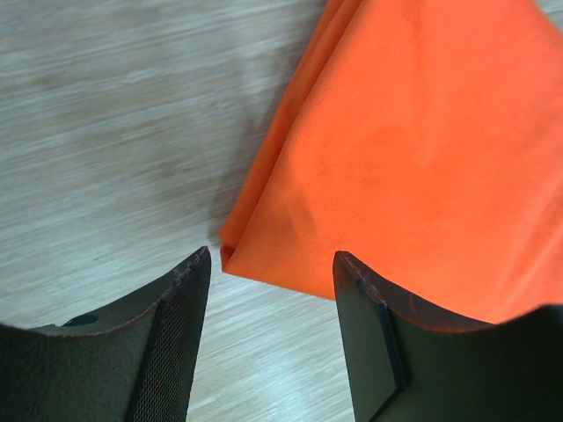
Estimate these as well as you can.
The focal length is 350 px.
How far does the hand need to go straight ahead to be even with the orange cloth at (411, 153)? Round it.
6cm.
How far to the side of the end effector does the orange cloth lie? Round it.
7cm right.
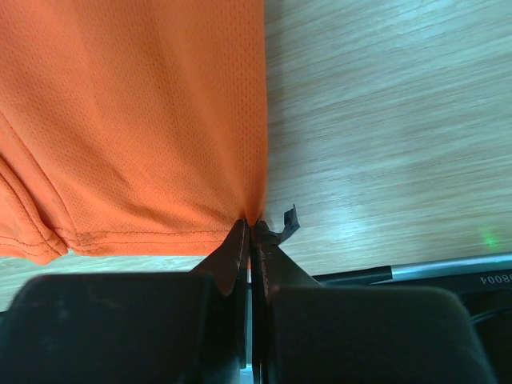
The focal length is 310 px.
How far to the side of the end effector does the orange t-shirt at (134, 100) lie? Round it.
5cm left.
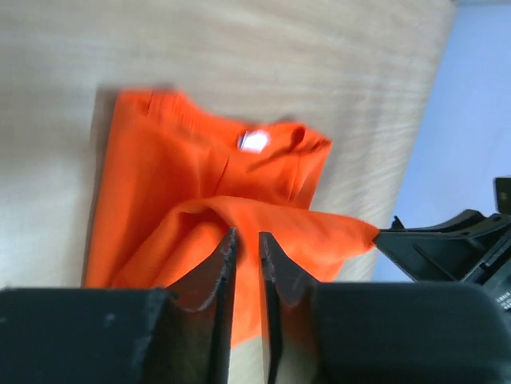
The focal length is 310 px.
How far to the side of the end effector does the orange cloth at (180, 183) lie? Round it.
5cm left.
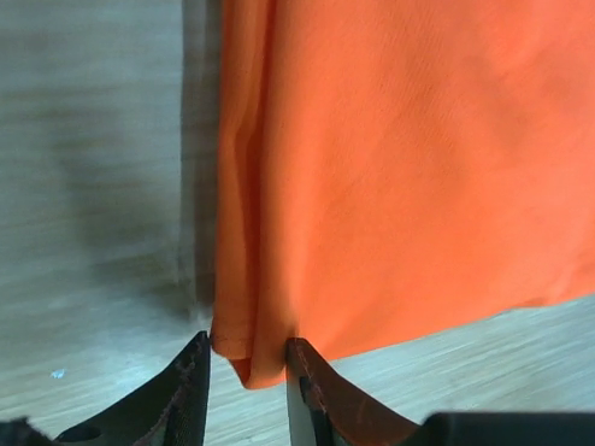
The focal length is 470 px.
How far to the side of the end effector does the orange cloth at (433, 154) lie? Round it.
6cm right.
